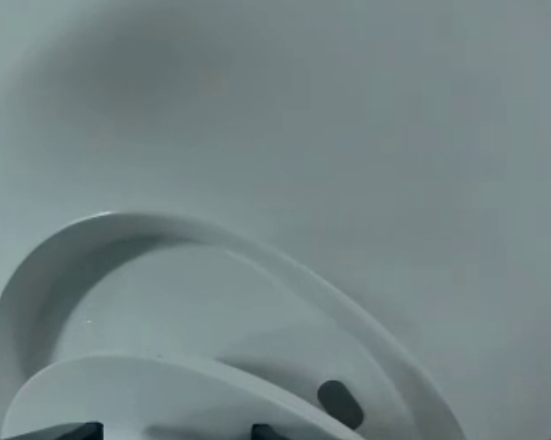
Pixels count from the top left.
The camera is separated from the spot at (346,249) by 20cm.
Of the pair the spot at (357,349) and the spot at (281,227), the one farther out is the spot at (281,227).
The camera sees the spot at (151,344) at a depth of 16cm.
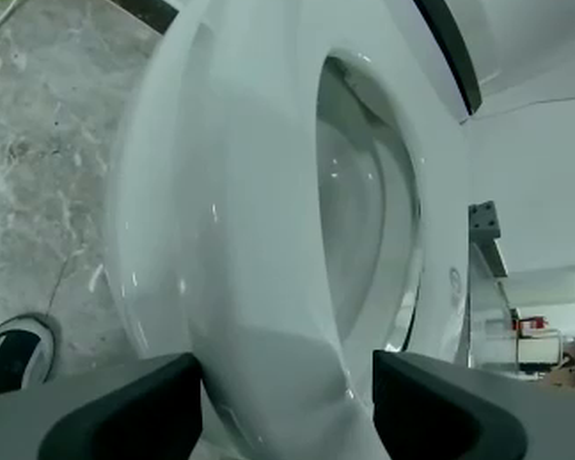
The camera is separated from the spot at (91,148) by 45cm.
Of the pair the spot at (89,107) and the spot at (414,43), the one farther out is the spot at (89,107).
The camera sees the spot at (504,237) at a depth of 111cm.
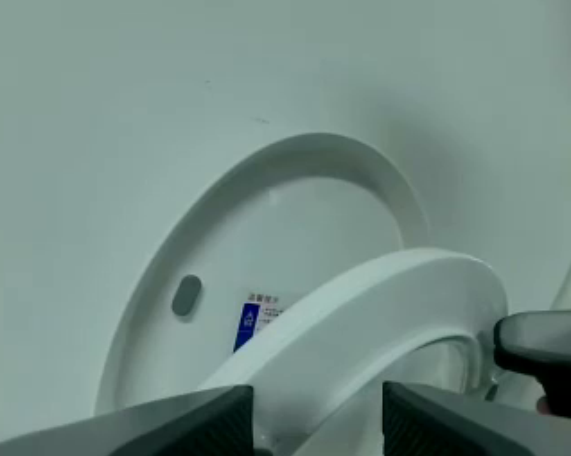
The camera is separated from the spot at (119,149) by 23cm.
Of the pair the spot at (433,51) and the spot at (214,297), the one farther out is the spot at (433,51).
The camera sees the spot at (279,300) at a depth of 29cm.
